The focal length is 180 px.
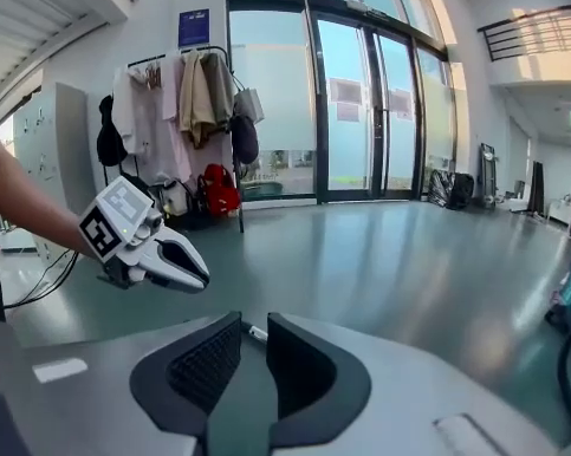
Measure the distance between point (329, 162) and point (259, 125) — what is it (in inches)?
35.15

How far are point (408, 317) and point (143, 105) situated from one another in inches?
86.88

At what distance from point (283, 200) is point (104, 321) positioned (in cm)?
186.1

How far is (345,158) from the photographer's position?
208.2 cm

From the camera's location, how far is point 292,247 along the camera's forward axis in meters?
1.10

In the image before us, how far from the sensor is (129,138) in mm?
953

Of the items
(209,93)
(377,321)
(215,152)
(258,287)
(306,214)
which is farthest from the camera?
(306,214)

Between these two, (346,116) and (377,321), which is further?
(346,116)

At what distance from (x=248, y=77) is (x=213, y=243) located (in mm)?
1786

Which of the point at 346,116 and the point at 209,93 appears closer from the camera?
the point at 209,93

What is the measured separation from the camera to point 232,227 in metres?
1.40

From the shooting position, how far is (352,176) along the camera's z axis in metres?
2.18

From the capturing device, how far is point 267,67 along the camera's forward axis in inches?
61.71

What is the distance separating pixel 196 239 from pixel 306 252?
30.06 inches

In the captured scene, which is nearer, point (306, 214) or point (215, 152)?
point (215, 152)

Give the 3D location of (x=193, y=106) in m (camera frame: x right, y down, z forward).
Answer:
(-0.565, -0.788, 0.926)

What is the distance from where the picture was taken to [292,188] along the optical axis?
2.09 metres

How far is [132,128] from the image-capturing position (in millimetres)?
967

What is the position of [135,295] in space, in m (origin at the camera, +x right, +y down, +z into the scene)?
(-0.635, 0.301, 0.585)

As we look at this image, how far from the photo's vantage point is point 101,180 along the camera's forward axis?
4.384ft

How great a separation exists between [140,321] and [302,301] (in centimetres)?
60.3

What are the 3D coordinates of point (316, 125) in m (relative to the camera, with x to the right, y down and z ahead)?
(0.368, -1.131, 1.866)

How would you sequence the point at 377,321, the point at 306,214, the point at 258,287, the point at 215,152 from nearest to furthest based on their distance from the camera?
the point at 377,321 → the point at 258,287 → the point at 215,152 → the point at 306,214
